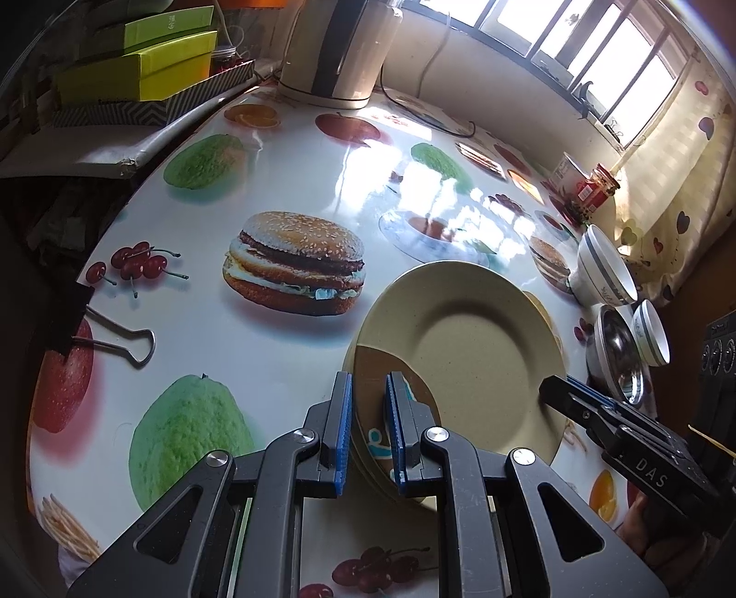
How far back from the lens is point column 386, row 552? Maybe 111mm.
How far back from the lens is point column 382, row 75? Maybe 465mm.
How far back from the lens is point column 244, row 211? Maybe 187mm.
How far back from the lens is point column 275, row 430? Maybe 129mm.
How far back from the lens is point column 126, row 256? Maybe 140mm.
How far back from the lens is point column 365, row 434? Maybe 112mm.
